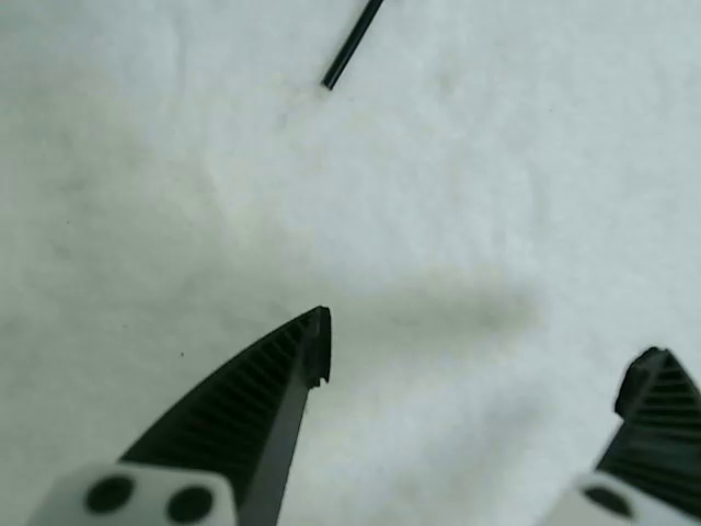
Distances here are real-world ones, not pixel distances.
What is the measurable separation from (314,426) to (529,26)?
129 mm

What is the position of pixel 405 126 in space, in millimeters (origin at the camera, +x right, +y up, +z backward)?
(18, 37, -142)

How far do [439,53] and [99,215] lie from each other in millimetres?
108

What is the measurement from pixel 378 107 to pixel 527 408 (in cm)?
9.6

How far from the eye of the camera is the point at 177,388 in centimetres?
14.4

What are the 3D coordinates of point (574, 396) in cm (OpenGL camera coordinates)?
(6.6, -4.0, -14.3)

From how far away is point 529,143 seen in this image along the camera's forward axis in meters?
0.142

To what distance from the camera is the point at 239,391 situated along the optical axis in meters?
0.093

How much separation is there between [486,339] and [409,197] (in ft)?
0.152

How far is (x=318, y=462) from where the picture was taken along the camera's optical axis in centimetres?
14.4

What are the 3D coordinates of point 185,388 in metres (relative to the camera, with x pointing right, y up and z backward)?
(-0.046, -0.038, -0.144)

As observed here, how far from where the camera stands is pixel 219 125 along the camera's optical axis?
14.3cm

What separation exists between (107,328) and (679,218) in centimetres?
16.7

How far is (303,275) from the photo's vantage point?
14.3cm

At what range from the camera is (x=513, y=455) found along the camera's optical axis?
0.144 metres

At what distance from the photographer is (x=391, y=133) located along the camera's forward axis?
142 mm

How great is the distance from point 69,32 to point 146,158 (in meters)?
0.042

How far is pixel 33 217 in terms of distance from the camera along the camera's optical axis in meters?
0.144
